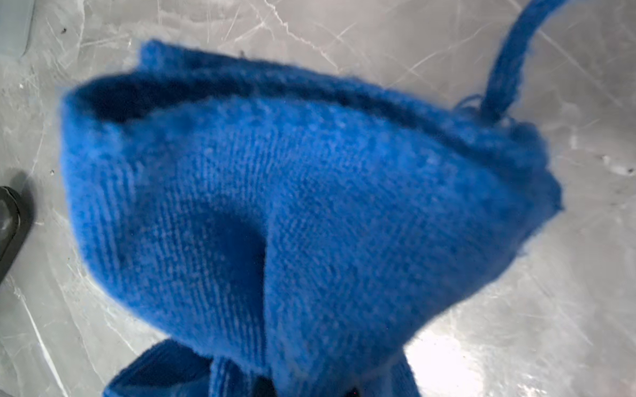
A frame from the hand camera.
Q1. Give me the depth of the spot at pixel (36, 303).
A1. 0.368 m, roughly.

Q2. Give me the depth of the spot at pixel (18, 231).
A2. 0.352 m, roughly.

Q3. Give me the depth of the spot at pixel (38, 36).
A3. 0.354 m, roughly.

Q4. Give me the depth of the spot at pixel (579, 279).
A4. 0.235 m, roughly.

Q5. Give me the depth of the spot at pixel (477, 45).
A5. 0.238 m, roughly.

